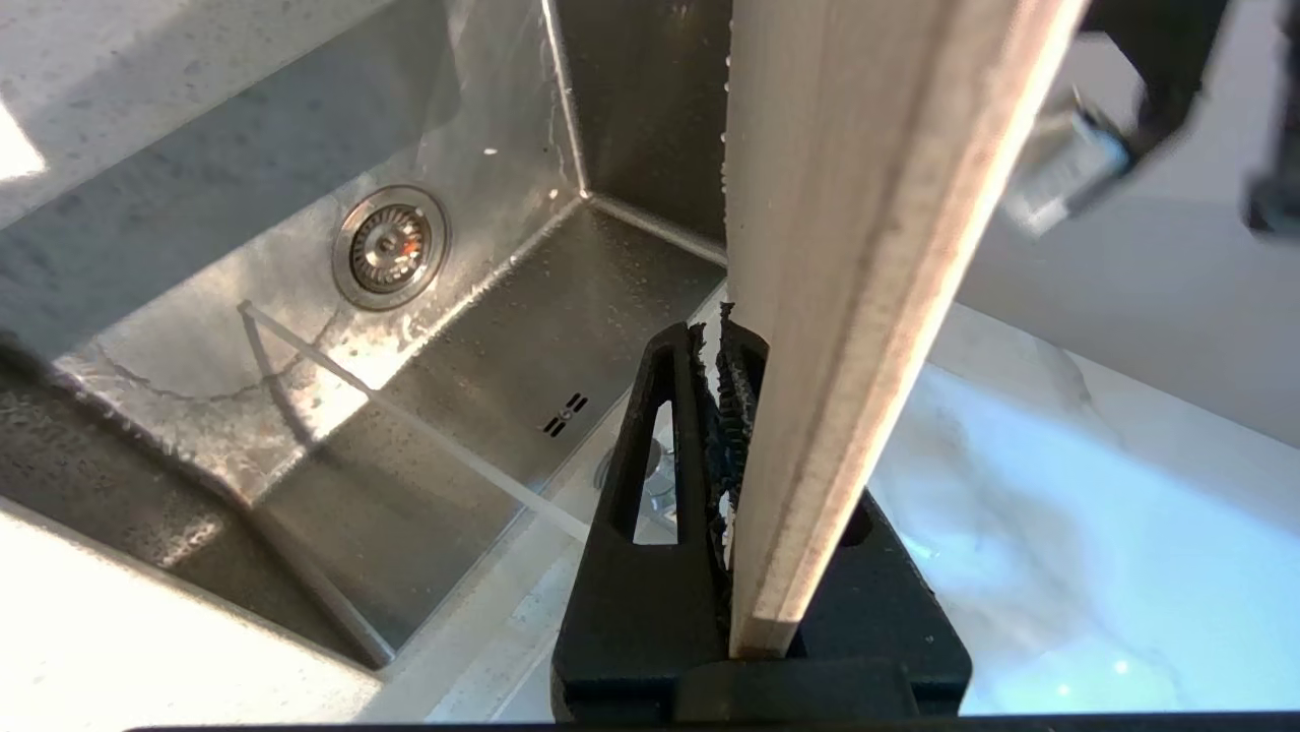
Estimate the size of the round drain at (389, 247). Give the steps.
True size ≈ 11.4 cm
Endpoints: (363, 307), (416, 189)
Size in pixels = sqrt((416 - 363)^2 + (307 - 189)^2) = 129 px
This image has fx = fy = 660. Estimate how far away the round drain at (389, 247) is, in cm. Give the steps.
Distance from the camera = focal length * true size / size in pixels = 660 * 11.4 / 129 = 58.3 cm
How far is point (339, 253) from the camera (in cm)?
53.6
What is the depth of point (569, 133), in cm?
68.7
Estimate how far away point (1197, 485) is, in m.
0.633
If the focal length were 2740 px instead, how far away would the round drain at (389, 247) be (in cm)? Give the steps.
Distance from the camera = focal length * true size / size in pixels = 2740 * 11.4 / 129 = 242.1 cm
